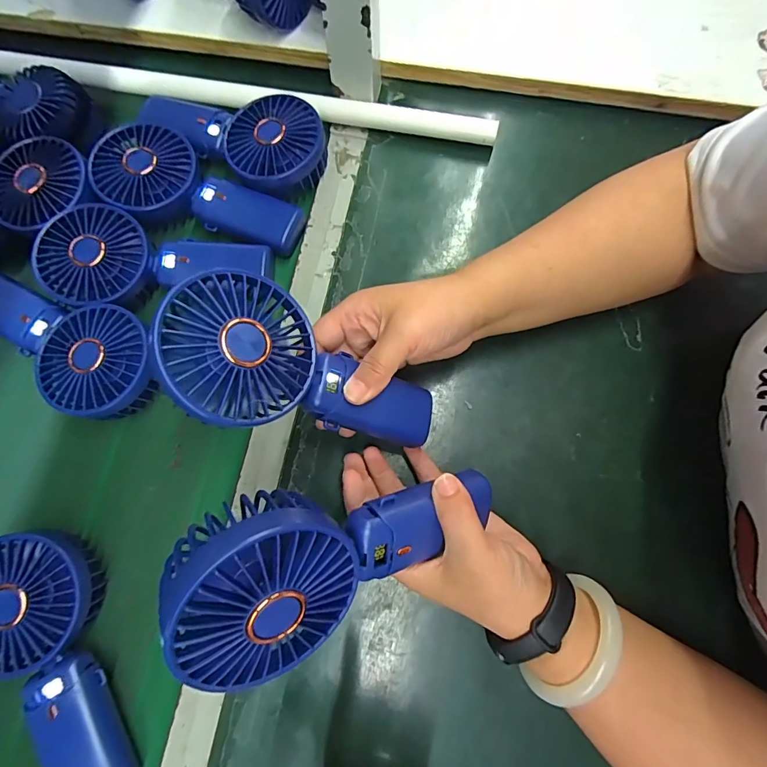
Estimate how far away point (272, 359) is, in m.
0.254
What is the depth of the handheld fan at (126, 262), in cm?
36.1
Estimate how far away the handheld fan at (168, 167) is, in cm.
38.0
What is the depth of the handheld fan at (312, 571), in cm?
23.7
